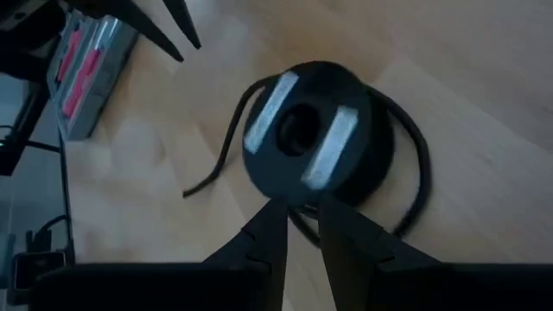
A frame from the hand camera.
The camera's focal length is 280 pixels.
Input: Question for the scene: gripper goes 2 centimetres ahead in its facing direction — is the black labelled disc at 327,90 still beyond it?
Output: Yep.
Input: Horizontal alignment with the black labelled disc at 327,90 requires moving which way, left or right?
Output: Right.
